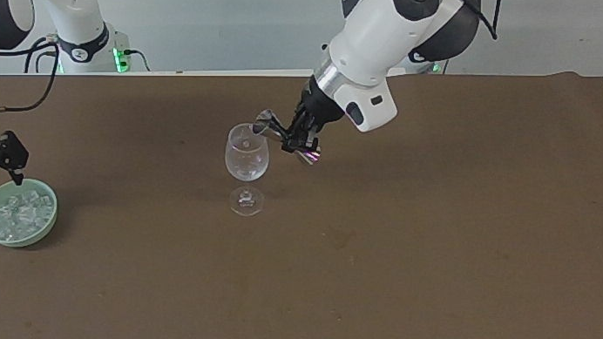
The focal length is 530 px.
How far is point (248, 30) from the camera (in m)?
1.927
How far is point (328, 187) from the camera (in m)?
1.070
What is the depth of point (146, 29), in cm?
189.6
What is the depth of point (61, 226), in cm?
100.1
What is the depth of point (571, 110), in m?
1.207
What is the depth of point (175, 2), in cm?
180.4
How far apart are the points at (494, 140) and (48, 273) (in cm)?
93.2
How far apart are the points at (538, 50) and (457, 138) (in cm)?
118.8
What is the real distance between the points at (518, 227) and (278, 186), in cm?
46.5
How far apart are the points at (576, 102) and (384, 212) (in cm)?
56.1
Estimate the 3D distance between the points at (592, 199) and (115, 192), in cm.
94.9
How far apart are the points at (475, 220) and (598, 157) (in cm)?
34.8
